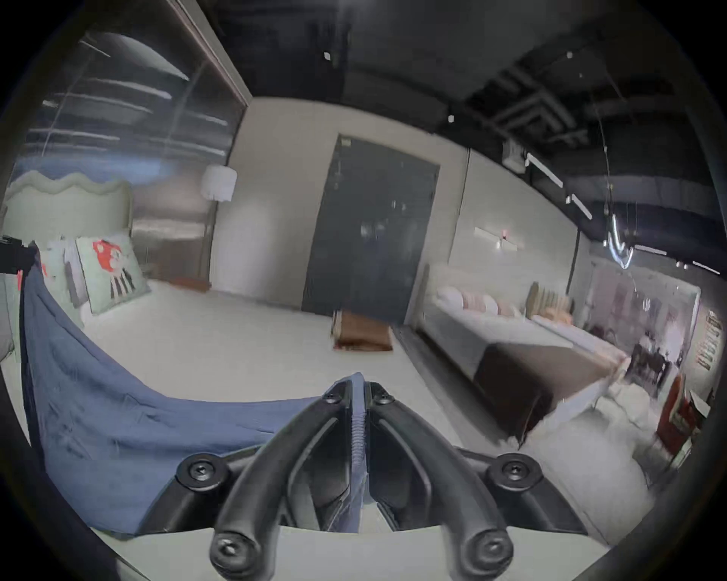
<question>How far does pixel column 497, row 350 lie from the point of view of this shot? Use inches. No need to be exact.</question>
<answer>55</answer>
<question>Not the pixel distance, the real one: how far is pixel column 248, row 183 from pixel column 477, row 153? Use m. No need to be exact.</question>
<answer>3.35</answer>
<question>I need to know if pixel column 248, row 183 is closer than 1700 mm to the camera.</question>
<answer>no</answer>
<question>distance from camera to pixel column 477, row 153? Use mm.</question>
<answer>2595</answer>
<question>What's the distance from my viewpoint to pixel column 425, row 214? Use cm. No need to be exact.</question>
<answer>275</answer>
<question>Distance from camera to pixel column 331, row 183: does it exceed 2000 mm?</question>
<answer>yes</answer>
